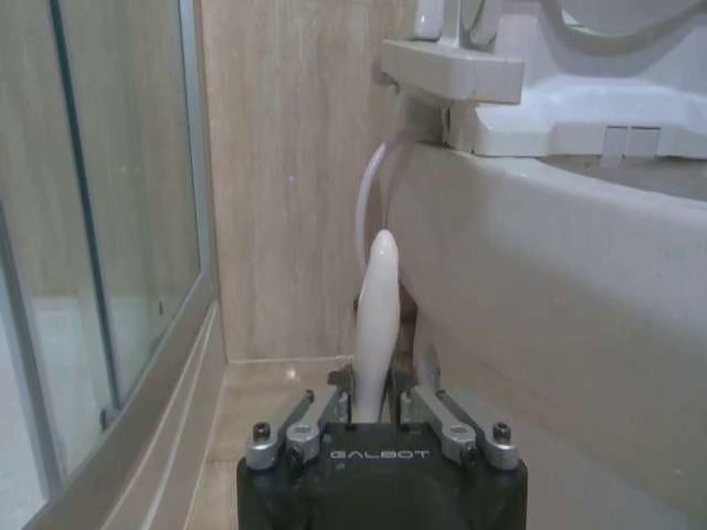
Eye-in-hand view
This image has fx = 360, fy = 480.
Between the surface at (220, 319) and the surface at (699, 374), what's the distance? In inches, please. Around 27.5 in.
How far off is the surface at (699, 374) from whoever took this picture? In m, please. 0.220 m, roughly.
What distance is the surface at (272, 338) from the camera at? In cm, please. The depth is 73.5 cm.
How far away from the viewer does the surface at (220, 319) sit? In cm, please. Estimated at 71.9 cm.
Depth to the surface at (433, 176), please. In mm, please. Around 483 mm.
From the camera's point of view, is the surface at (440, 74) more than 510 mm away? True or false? False
